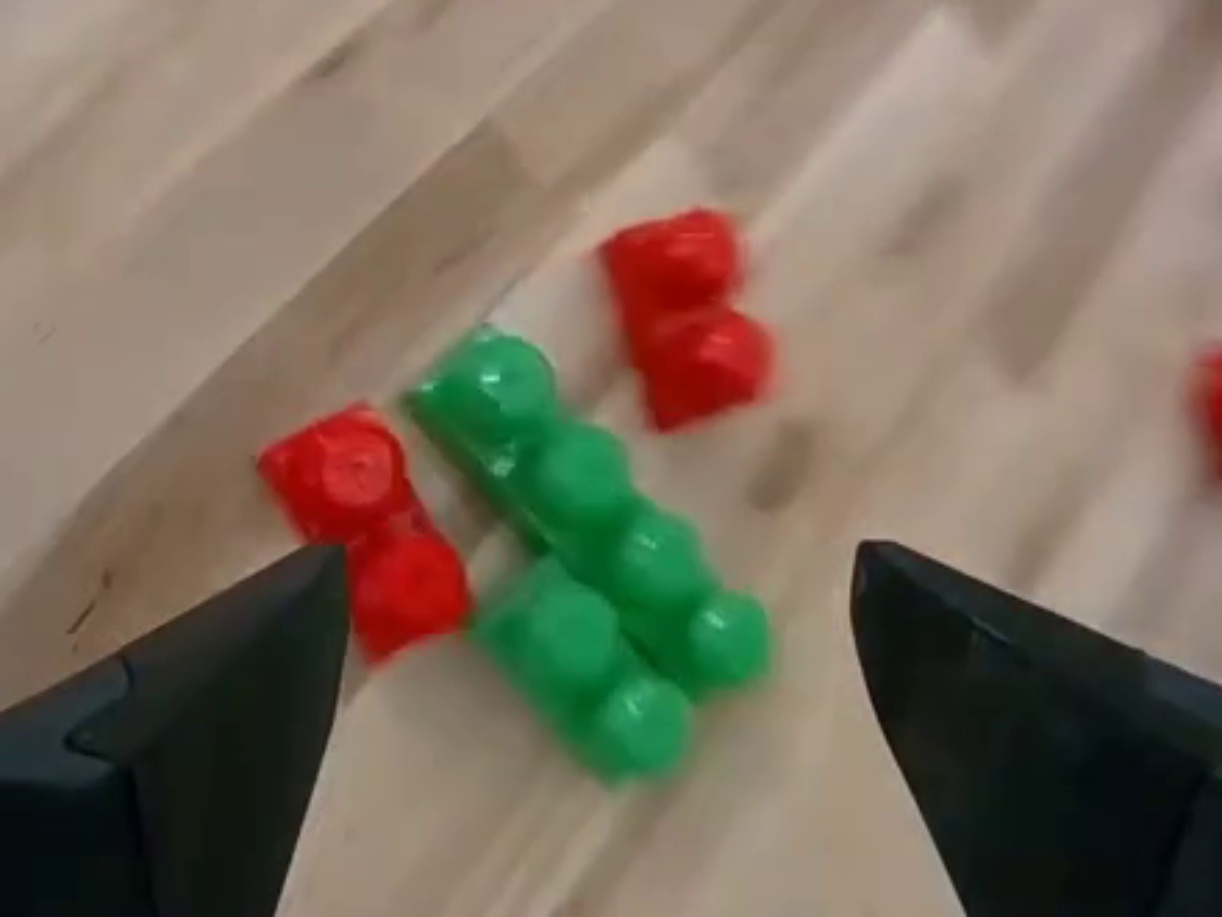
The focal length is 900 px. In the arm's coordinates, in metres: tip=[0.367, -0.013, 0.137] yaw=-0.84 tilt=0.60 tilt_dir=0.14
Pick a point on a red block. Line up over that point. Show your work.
Red block: pixel (334, 465)
Going straight down, the gripper lands at: (403, 571)
Offset right in the picture ≈ -0.016 m
Offset up in the picture ≈ 0.025 m
Picture right, in the arm's axes = (cos(yaw), sin(yaw)) = (cos(-0.84), sin(-0.84)) = (0.667, -0.745)
Picture up, in the arm's axes = (-sin(yaw), cos(yaw)) = (0.745, 0.667)
Move = offset right * picture right + offset up * picture up = -0.016 * (0.667, -0.745) + 0.025 * (0.745, 0.667) = (0.008, 0.029) m
Goal = tip + move = (0.367, -0.013) + (0.008, 0.029) = (0.375, 0.016) m
Distance to move = sqrt(0.008^2 + 0.029^2) = 0.030 m
Lined up before moving (within 0.02 m)? 0.030 >= 0.02, so no
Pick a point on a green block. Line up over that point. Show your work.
Green block: pixel (542, 462)
Going straight down, the gripper lands at: (403, 571)
Offset right in the picture ≈ 0.039 m
Offset up in the picture ≈ 0.028 m
Picture right, in the arm's axes = (cos(yaw), sin(yaw)) = (cos(-0.84), sin(-0.84)) = (0.667, -0.745)
Picture up, in the arm's axes = (-sin(yaw), cos(yaw)) = (0.745, 0.667)
Move = offset right * picture right + offset up * picture up = 0.039 * (0.667, -0.745) + 0.028 * (0.745, 0.667) = (0.047, -0.010) m
Goal = tip + move = (0.367, -0.013) + (0.047, -0.010) = (0.414, -0.023) m
Distance to move = sqrt(0.047^2 + (-0.010)^2) = 0.048 m
Lined up before moving (within 0.02 m)? 0.048 >= 0.02, so no
